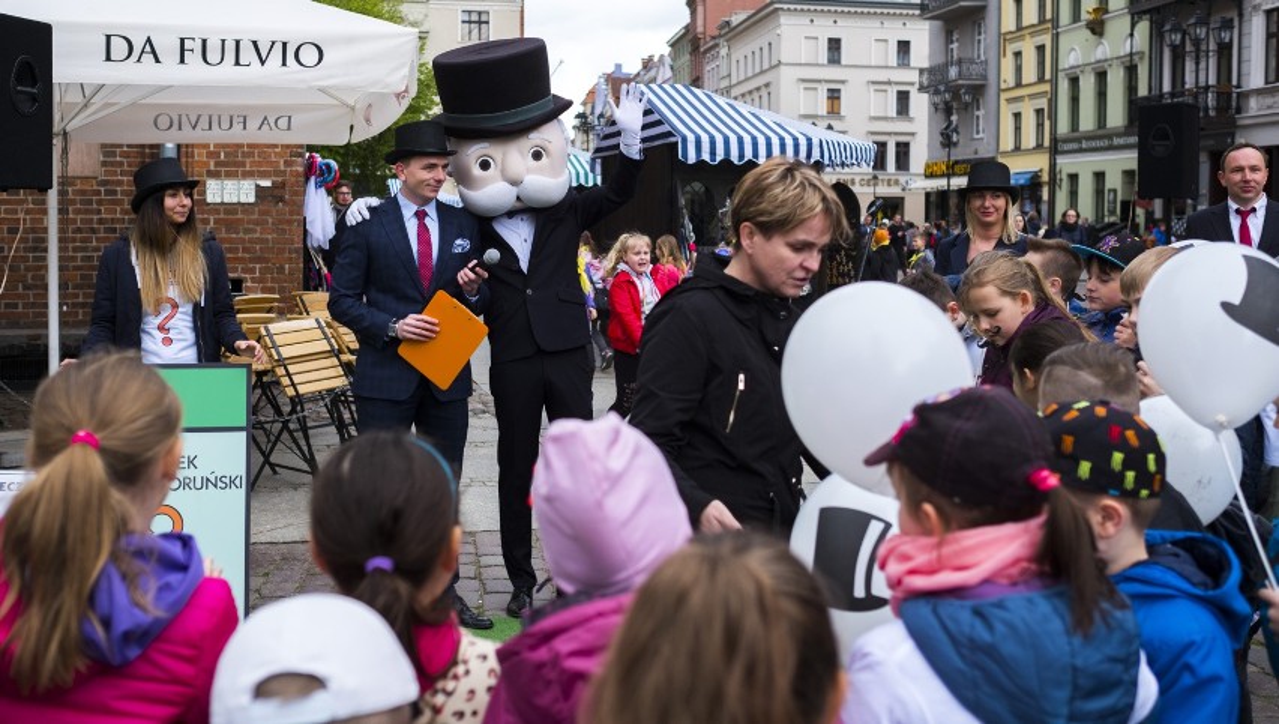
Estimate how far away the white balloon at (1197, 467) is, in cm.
352.0
